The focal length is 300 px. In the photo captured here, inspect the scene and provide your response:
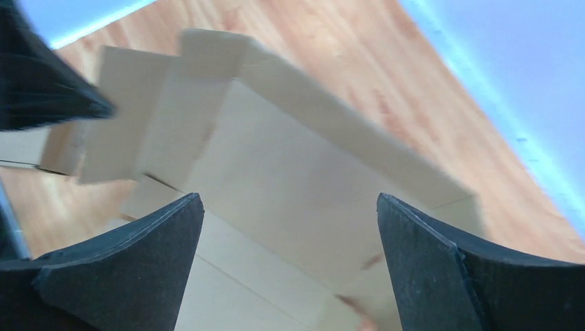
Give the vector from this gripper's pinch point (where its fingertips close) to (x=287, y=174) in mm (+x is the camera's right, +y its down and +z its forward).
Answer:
(3, -6, 199)

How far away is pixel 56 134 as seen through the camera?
413 mm

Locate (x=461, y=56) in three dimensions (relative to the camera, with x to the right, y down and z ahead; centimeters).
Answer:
(28.4, -17.7, 48.5)

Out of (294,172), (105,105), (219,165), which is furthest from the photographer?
(219,165)

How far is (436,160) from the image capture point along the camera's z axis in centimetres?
45.1

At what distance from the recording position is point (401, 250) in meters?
0.113

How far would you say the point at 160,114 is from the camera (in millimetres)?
318

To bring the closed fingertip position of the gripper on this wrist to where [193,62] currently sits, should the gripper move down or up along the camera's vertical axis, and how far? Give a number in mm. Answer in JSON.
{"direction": "up", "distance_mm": 113}

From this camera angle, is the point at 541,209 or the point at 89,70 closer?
the point at 541,209

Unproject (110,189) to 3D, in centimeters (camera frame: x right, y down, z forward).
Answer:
(-27.0, 3.8, 44.1)

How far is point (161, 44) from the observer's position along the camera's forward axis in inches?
19.21

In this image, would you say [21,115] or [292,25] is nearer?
[21,115]

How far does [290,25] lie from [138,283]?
491 millimetres

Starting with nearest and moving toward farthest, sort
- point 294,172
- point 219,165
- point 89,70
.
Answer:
point 294,172 < point 219,165 < point 89,70

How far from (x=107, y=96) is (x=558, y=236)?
606 millimetres

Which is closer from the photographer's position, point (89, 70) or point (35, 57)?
point (35, 57)

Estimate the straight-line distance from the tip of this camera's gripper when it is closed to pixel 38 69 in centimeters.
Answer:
19.8

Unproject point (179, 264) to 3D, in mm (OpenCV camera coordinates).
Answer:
(-44, 40, 116)

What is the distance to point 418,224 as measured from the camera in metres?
0.098

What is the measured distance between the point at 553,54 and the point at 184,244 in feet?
1.557

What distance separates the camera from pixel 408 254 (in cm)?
10.7

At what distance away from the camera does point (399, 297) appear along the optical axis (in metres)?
0.115

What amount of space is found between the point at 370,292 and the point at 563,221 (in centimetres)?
31.3

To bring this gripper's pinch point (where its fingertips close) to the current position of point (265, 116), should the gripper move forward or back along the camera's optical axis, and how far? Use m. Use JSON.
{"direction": "forward", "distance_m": 0.169}

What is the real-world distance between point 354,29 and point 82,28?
46.0 centimetres

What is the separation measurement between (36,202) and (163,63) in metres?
0.343

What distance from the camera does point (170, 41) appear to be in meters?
0.490
